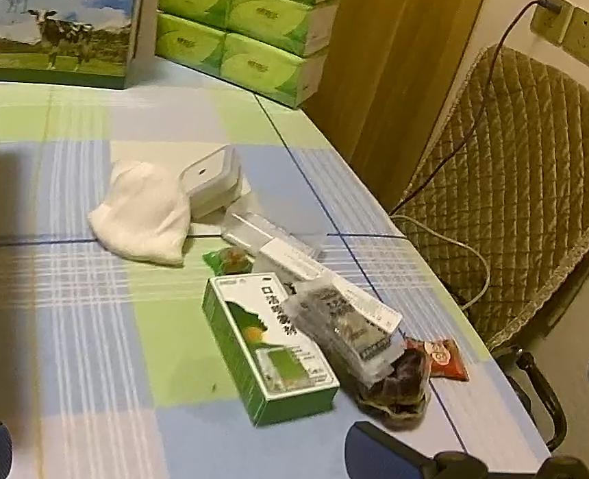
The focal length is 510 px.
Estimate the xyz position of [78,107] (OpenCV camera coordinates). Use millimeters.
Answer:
(-266, -175, 595)

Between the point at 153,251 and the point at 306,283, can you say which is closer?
the point at 306,283

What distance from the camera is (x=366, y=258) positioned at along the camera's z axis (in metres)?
0.513

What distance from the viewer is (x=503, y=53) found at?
35.03 inches

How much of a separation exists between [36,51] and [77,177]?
0.839 feet

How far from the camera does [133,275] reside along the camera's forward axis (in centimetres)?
39.8

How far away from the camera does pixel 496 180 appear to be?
0.913 m

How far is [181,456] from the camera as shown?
28.4 centimetres

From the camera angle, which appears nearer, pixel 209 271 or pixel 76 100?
pixel 209 271

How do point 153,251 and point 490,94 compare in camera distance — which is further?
point 490,94

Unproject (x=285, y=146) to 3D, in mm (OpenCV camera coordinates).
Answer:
(-9, -118, 649)

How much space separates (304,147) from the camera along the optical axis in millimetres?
663

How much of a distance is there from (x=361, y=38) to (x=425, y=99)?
248 millimetres

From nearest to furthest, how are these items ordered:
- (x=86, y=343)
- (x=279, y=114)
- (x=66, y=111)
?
(x=86, y=343) < (x=66, y=111) < (x=279, y=114)

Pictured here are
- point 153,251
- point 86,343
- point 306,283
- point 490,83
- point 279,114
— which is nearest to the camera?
point 86,343

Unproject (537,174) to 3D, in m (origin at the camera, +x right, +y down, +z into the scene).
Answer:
(0.437, -0.123, 0.835)

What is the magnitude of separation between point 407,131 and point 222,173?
776 mm

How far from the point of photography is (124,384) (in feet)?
1.026

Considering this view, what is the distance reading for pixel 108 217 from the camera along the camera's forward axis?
1.347 ft

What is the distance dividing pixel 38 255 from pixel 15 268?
0.024m

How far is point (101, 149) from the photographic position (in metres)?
0.529

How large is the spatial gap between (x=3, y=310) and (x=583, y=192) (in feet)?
2.707

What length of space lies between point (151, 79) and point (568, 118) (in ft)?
2.264
